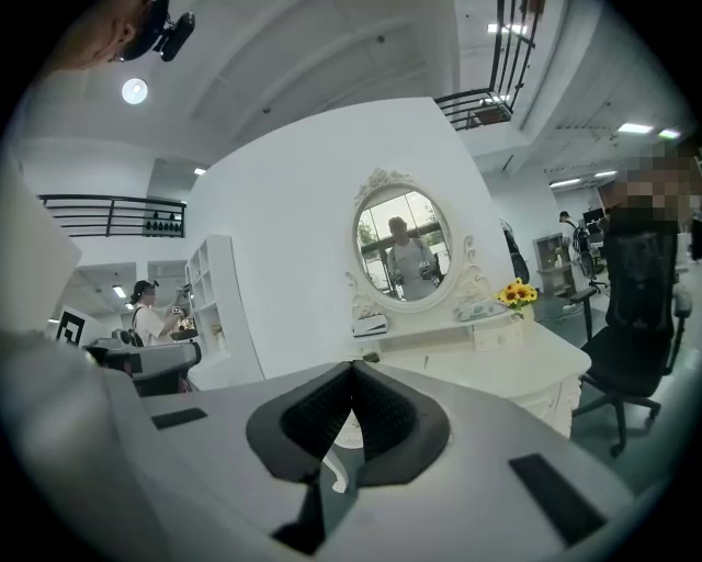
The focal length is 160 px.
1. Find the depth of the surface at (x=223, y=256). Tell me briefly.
The depth is 132.6 cm.
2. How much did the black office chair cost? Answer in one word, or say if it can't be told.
Unknown
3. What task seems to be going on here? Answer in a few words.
Possibly handling items at a dressing table.
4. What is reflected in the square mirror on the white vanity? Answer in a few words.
The mirror is oval; it reflects a person.
